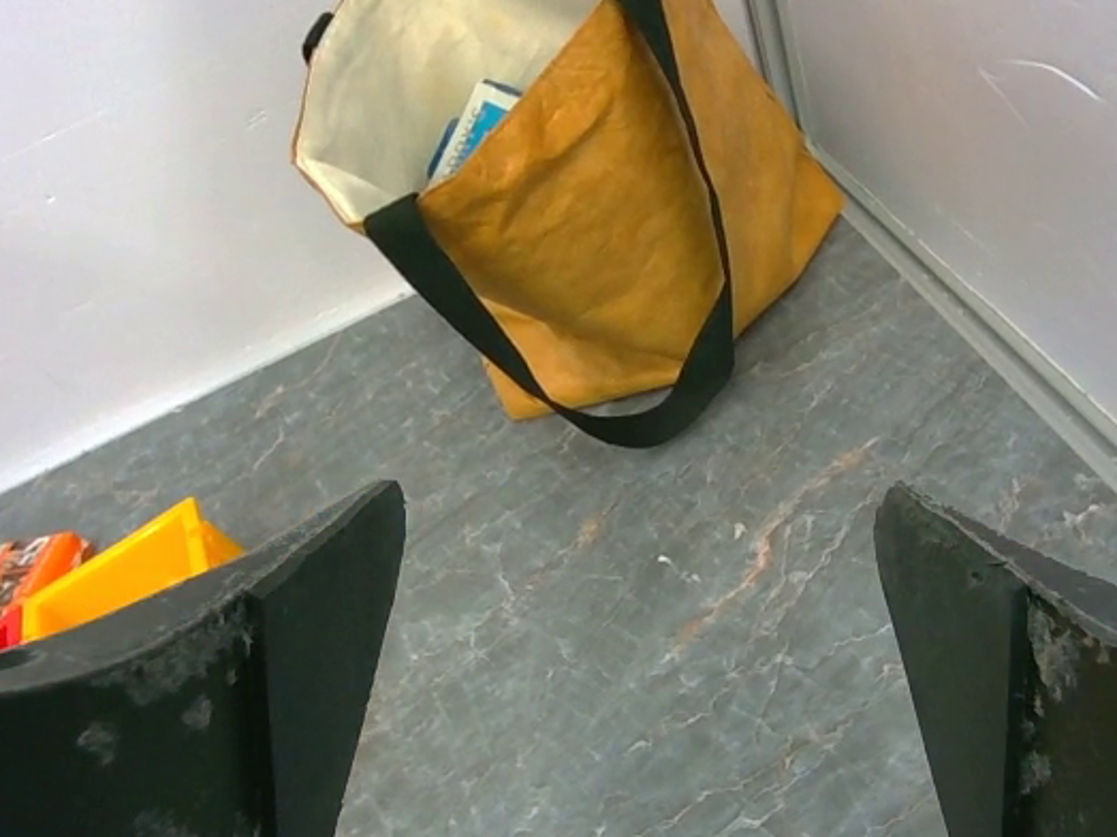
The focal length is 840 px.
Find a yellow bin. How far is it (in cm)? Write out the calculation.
Pixel: (178, 545)
Edges: (22, 622), (213, 526)
Size in pixels = √((213 − 22)² + (622 − 526)²) = 214 px
True size ≈ 12.5 cm
Distance = focal length × true size / size in pixels = 840 × 12.5 / 214 = 49.1 cm
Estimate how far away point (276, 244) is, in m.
0.722
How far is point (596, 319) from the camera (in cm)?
49.8
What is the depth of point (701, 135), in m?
0.451
